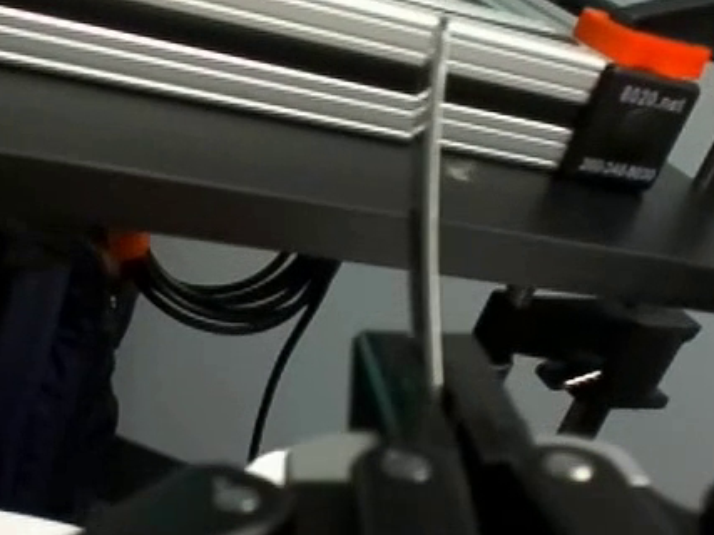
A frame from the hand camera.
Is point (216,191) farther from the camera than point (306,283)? no
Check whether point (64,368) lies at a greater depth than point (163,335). no
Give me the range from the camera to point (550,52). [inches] 14.9 in
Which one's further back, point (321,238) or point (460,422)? point (321,238)
